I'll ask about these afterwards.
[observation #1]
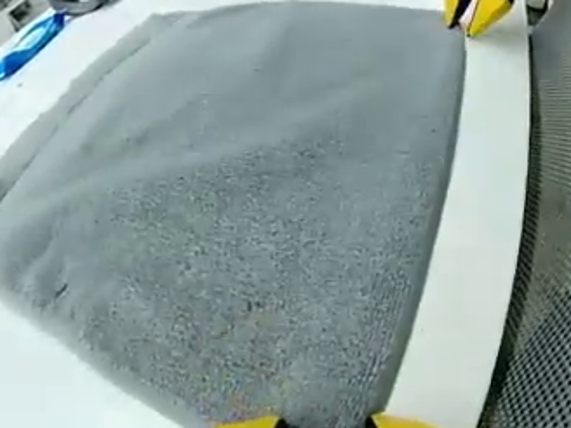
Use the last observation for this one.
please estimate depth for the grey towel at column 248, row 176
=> approximately 192 mm
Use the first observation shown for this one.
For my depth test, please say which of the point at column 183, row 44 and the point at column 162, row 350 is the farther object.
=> the point at column 183, row 44
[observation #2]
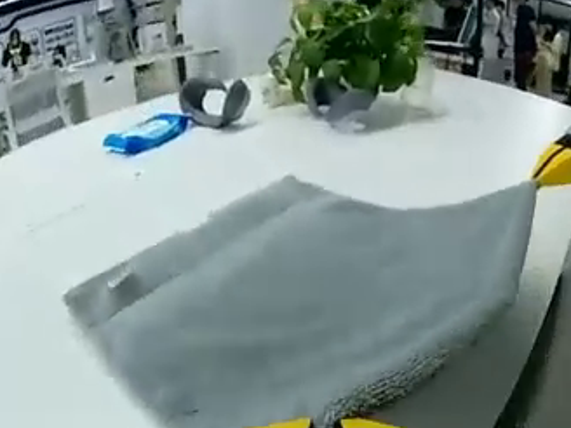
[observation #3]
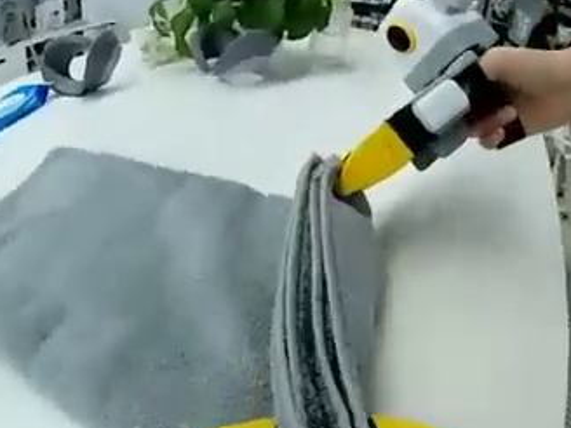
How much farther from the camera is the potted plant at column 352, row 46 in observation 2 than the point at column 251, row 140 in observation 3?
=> 372 mm
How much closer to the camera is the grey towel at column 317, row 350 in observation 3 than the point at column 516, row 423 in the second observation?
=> 67 mm
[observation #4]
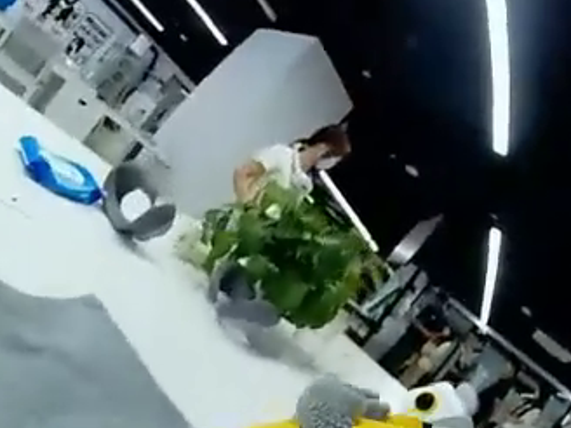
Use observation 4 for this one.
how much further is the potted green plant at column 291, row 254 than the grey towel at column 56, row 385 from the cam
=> approximately 514 mm
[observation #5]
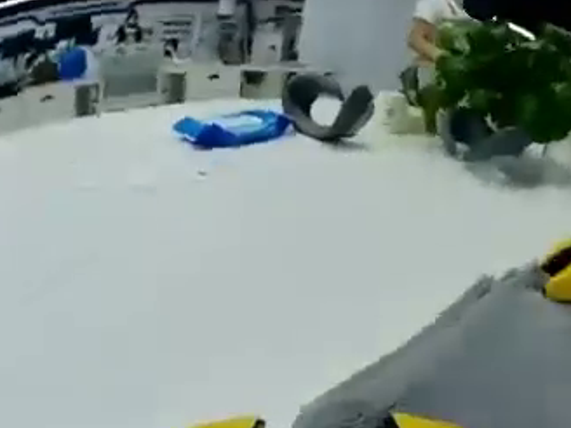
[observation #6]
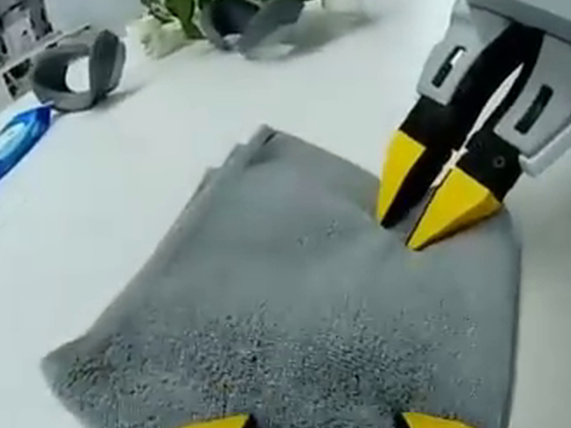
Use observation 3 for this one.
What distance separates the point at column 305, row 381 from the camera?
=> approximately 112 mm
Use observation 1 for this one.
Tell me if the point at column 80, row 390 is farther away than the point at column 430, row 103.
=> no
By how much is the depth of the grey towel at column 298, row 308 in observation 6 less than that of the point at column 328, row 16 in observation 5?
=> 3161 mm
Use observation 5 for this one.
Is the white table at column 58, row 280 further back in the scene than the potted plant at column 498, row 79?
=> no
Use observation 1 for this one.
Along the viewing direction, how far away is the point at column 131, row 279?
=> approximately 168 mm
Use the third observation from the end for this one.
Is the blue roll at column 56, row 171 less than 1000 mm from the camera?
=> yes
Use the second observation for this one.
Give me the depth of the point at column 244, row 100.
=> approximately 757 mm
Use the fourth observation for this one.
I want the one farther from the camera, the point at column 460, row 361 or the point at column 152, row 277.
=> the point at column 460, row 361
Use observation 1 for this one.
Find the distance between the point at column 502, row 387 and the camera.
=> approximately 113 mm
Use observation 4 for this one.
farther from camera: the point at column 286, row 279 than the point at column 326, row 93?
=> no
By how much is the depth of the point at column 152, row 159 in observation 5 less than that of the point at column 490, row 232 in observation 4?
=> 3560 mm
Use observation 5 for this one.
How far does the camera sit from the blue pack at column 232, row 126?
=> approximately 582 mm
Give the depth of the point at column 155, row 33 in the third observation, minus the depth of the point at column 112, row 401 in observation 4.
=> 393 mm
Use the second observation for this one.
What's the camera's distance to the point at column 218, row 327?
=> approximately 278 mm
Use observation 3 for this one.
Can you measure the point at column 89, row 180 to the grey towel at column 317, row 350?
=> approximately 215 mm
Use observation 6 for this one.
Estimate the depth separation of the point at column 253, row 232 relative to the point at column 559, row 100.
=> approximately 61 mm
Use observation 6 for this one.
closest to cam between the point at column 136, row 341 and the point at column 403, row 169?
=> the point at column 136, row 341
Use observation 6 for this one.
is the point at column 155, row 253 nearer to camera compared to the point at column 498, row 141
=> no
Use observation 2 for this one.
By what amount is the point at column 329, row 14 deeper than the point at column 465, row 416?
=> approximately 567 mm
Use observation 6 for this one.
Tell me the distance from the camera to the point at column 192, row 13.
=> approximately 533 mm
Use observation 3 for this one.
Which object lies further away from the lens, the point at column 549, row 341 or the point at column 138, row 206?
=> the point at column 138, row 206
